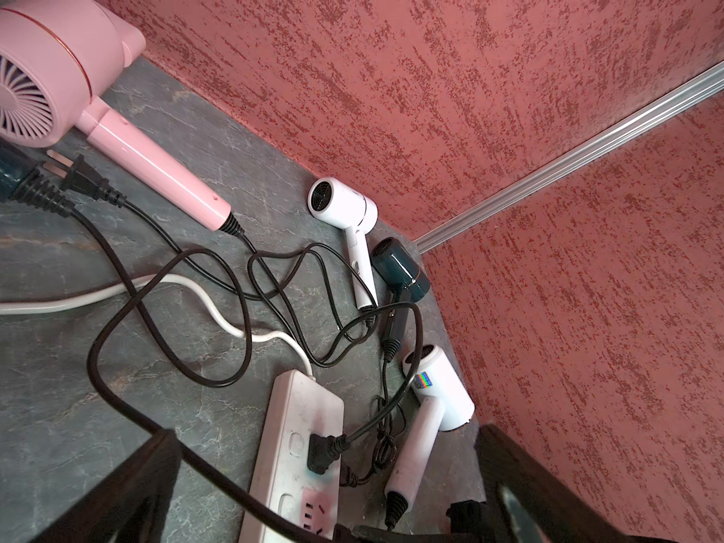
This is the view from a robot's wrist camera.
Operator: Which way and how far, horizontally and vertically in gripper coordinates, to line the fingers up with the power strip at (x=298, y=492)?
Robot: left 2.3 cm / down 17.2 cm
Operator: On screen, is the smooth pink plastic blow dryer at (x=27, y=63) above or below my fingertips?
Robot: above
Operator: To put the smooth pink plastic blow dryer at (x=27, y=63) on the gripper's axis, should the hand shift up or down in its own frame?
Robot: up
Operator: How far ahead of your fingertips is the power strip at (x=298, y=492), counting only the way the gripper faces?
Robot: 8.0 cm
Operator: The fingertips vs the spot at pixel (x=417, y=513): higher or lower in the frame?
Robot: higher
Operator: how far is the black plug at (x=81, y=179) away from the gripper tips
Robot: 25.4 cm
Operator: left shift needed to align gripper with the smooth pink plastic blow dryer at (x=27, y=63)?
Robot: yes
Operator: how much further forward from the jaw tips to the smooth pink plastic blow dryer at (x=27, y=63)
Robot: 15.9 cm
